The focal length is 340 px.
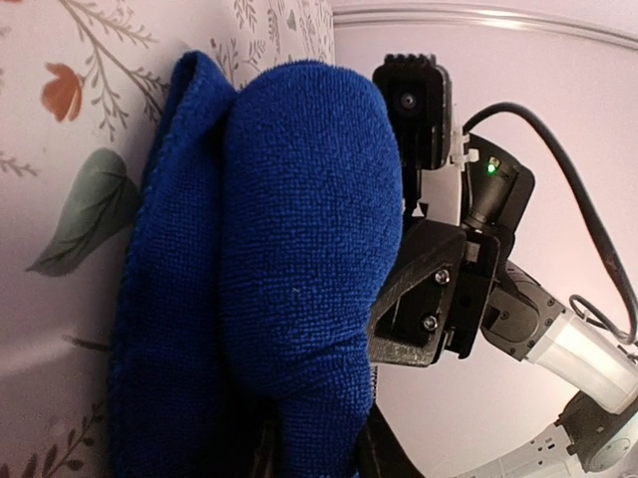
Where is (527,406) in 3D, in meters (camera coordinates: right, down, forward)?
(0.405, 0.331, 0.506)

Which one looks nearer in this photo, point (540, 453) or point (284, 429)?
point (284, 429)

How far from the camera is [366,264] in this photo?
75mm

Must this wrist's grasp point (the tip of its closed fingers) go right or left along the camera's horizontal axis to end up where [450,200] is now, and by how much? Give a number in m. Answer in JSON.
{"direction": "right", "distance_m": 0.068}

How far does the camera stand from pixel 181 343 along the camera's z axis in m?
0.068

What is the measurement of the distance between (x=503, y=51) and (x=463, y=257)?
0.549 metres

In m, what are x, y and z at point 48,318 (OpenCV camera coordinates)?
(-0.046, 0.014, 0.045)

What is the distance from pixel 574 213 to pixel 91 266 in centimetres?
65.0

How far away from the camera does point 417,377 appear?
0.548 metres

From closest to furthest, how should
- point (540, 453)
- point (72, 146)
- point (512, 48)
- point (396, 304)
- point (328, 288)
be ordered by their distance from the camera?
point (72, 146)
point (328, 288)
point (396, 304)
point (540, 453)
point (512, 48)

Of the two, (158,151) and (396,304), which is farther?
(396,304)

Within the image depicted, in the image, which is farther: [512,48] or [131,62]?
[512,48]

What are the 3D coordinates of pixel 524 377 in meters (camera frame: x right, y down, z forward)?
(0.385, 0.266, 0.507)

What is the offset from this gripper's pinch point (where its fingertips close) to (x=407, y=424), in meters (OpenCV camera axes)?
(0.170, 0.306, 0.460)

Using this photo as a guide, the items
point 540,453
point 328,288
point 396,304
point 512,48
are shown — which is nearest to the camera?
point 328,288

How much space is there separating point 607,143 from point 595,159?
0.158ft

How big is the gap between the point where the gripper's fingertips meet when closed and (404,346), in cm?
5.7

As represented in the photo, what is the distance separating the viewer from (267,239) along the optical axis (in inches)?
2.84

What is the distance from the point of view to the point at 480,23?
1.601ft

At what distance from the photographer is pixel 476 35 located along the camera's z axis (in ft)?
1.640

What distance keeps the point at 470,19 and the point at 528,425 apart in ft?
2.553

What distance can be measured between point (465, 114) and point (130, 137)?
1.848 ft

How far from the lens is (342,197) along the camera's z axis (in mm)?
74

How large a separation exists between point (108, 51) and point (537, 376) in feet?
2.319

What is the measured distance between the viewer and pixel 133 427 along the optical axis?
0.183 feet

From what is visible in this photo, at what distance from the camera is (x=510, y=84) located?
0.493m

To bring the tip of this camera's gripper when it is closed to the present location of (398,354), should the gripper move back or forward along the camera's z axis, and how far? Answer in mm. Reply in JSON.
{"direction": "forward", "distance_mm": 42}
